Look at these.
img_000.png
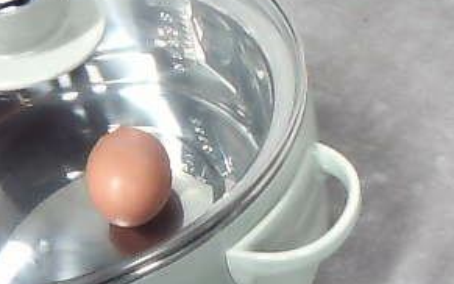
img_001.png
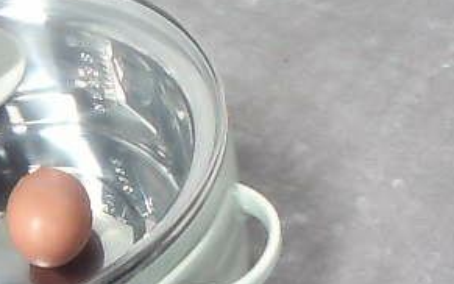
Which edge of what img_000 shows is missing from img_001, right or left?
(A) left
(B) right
A
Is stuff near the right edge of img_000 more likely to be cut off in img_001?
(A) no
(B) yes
A
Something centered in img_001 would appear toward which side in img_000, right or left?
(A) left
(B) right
B
